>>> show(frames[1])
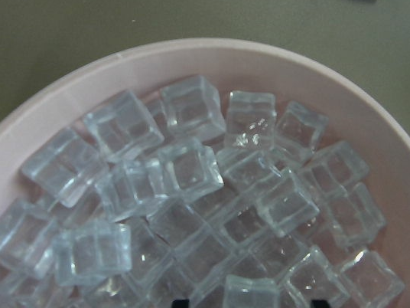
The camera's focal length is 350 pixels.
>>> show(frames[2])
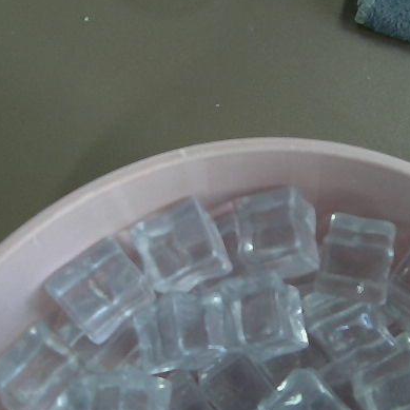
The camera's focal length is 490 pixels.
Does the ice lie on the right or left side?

Right.

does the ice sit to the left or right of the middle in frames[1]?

Left.

